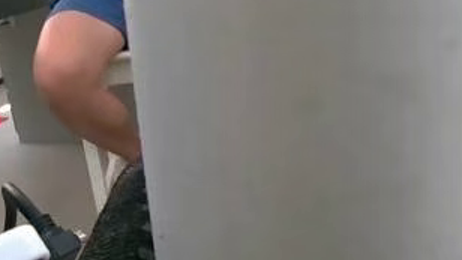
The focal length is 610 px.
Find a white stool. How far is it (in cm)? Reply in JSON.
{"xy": [102, 163], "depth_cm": 113.8}
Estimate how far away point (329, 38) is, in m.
0.052
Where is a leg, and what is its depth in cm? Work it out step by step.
Pixel: (77, 50)
Opposite edges: (72, 11), (92, 141)
Span in pixels = sqrt((92 - 72)**2 + (141 - 11)**2) = 132 px
Actual span ~ 22.2 cm
Distance = focal length * actual span / span in pixels = 610 * 22.2 / 132 = 102.6 cm
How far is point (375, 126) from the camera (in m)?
0.052
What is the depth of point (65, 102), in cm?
100.7
